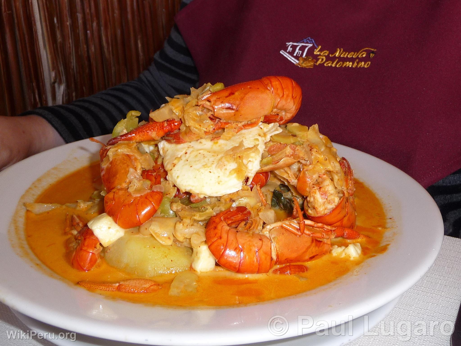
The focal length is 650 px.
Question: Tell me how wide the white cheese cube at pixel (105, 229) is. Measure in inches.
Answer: I'd say 0.8 inches.

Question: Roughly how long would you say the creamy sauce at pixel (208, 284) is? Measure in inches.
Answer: Around 8.9 inches, longest side.

